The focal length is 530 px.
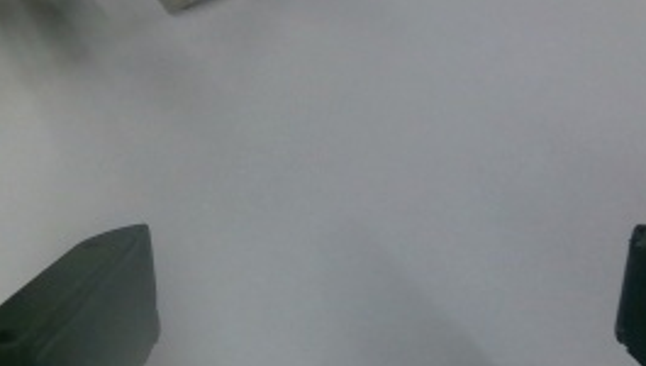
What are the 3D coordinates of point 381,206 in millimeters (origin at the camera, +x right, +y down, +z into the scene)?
(21, 8, 186)

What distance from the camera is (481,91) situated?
0.698ft

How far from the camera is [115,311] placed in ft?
0.25

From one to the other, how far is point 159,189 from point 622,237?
6.66 inches

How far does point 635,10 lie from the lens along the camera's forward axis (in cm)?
22.6

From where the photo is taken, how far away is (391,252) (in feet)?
0.57

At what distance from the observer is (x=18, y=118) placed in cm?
26.7

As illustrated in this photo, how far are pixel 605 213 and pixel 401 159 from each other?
0.07 meters

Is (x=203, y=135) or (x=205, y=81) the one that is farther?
(x=205, y=81)

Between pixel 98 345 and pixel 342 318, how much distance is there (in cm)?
10.0

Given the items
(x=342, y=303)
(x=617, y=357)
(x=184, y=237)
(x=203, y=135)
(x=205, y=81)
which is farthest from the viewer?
(x=205, y=81)

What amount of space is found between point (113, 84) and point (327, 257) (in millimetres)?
157

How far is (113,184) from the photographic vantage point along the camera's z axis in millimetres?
223

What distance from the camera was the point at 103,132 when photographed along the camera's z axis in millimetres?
246

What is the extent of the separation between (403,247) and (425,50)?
4.07 inches

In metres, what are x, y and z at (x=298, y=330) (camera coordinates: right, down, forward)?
(-0.008, 0.046, 0.163)

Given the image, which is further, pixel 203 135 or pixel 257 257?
pixel 203 135

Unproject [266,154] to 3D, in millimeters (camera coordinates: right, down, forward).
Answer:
(-22, -11, 215)

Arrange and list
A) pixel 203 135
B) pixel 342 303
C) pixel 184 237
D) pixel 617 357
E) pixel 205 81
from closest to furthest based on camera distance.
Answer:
1. pixel 617 357
2. pixel 342 303
3. pixel 184 237
4. pixel 203 135
5. pixel 205 81

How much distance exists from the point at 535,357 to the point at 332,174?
0.10 metres

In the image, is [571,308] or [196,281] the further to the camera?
[196,281]

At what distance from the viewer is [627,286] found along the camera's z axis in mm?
91

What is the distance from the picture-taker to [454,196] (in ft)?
0.60
